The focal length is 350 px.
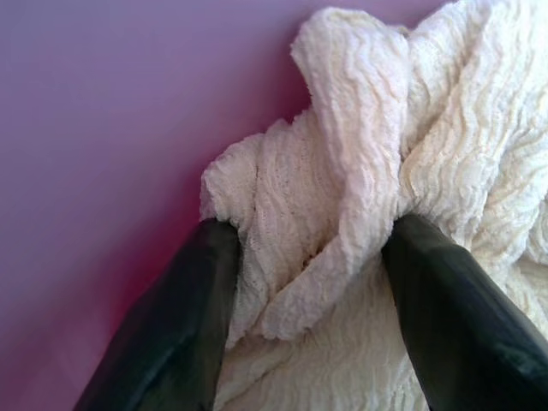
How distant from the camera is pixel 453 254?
0.067 m

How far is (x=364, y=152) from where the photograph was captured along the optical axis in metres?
0.073

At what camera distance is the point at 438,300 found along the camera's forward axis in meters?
0.063

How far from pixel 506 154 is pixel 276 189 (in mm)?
59

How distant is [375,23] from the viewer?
7.7 cm

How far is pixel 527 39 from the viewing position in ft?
0.264

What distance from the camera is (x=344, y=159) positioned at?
0.242 ft

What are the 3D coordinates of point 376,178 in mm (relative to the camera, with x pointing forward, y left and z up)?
(73, -22, 5)

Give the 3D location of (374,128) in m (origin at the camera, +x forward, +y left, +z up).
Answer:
(0.073, -0.021, 0.016)

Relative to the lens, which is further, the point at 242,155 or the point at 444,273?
the point at 242,155

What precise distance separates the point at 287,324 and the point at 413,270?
3.1cm

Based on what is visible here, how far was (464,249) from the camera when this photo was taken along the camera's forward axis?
0.070m

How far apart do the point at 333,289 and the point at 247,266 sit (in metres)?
0.021

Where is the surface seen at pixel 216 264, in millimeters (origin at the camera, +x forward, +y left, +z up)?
(71, 12, -13)

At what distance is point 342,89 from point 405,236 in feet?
0.116

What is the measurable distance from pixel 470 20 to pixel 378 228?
5.6 centimetres

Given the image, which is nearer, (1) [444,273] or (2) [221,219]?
(1) [444,273]

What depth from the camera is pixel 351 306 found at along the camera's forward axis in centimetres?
8.7

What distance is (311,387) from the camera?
0.087 metres
